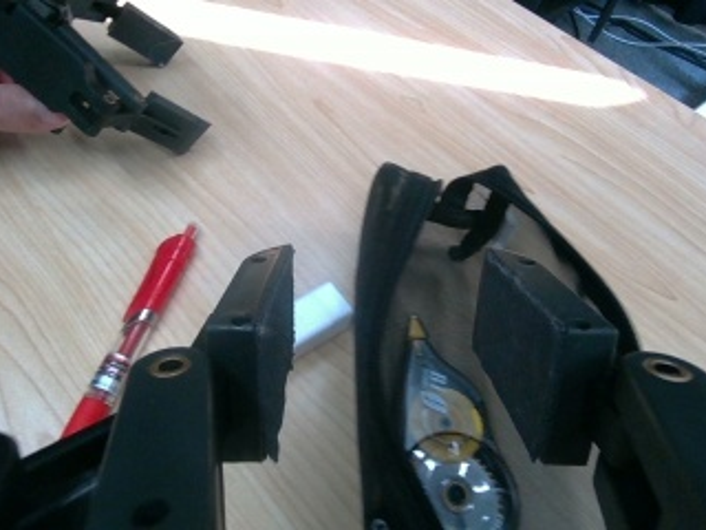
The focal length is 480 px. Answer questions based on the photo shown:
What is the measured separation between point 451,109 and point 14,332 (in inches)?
11.46

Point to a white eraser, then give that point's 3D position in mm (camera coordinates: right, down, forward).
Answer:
(318, 316), at (-15, 23, 214)

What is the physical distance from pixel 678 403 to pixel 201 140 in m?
0.277

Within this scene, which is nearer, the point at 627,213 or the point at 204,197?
the point at 204,197

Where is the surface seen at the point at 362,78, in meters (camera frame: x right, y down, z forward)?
(0.007, -0.134, 0.344)

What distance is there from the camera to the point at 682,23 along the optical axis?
5.842 ft

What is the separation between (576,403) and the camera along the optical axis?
0.076 meters

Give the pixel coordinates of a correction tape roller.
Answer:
[444, 440]

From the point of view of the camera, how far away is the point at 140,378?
6.5 cm

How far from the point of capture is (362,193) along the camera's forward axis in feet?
0.924

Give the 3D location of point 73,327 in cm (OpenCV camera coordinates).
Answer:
(-12.5, 2.8, 21.0)

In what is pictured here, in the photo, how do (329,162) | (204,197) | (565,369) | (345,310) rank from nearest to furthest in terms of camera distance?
1. (565,369)
2. (345,310)
3. (204,197)
4. (329,162)

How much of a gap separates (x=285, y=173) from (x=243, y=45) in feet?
0.432

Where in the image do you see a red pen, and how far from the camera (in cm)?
(142,316), 20.8 cm

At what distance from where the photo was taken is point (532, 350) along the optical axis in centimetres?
8.2

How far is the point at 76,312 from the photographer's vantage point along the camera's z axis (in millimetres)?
214

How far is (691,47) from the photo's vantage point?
1.654 m

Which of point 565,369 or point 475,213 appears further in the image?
point 475,213

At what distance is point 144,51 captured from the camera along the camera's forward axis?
12.08 inches

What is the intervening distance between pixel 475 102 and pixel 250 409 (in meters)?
0.324
